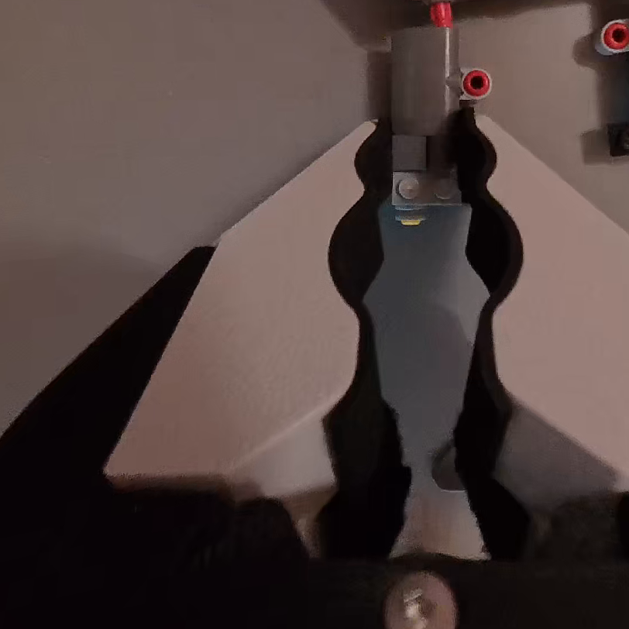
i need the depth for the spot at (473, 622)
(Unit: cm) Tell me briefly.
The distance from the camera to the spot at (473, 622) is 5.4 centimeters.

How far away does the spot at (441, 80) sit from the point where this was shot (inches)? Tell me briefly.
Relative to the camera, the spot at (441, 80) sits at a depth of 5.1 inches.

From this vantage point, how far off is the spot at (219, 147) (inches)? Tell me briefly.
From the lens, the spot at (219, 147) is about 6.2 inches away.

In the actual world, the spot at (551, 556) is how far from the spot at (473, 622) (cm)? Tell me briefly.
The distance of the spot at (551, 556) from the spot at (473, 622) is about 1.1 centimeters.

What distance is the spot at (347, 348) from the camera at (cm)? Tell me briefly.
In this image, the depth of the spot at (347, 348) is roughly 8.0 centimeters.

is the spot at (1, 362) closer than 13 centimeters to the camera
no

